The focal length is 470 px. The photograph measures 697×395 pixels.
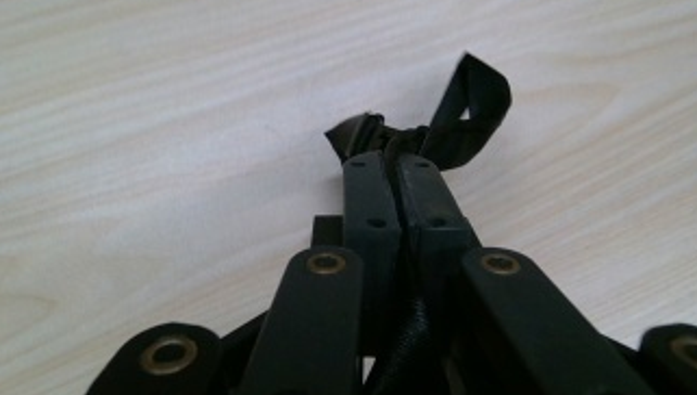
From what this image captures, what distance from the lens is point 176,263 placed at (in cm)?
18.0

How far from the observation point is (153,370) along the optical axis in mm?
59

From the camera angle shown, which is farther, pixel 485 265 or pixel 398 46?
pixel 398 46

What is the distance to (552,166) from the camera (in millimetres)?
191

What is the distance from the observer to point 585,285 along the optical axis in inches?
7.09

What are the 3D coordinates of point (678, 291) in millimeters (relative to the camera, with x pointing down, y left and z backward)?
(37, -128, -180)

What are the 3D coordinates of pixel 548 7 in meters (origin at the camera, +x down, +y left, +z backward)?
(-0.085, -0.089, -0.207)

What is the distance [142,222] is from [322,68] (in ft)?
0.313

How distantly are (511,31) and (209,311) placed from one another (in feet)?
0.560

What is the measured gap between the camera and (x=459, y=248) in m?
0.087

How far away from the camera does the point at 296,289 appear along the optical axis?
0.232 ft

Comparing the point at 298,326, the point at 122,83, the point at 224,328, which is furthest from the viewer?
the point at 122,83

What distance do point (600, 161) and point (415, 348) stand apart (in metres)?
0.147

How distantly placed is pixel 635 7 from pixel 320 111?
0.150 meters

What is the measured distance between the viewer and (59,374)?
170 mm

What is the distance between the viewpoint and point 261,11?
0.204 meters

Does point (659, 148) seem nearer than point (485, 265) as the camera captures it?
No

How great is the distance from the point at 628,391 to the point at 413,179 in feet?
0.217

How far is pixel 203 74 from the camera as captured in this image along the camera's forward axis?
0.198m

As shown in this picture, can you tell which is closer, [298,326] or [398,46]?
[298,326]

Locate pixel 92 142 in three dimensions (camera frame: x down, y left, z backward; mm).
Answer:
(-22, 103, -190)

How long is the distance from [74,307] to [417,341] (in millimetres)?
146

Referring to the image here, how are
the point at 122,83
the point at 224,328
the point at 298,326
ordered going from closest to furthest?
1. the point at 298,326
2. the point at 224,328
3. the point at 122,83
